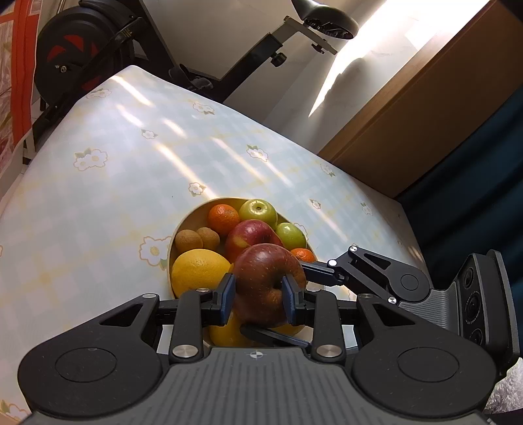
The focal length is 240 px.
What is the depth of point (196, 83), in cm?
58.1
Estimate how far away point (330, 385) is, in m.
0.05
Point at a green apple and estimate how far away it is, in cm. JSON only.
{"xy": [255, 208], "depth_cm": 27.7}
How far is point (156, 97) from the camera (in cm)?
36.3
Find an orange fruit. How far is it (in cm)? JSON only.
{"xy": [222, 219], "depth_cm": 25.6}
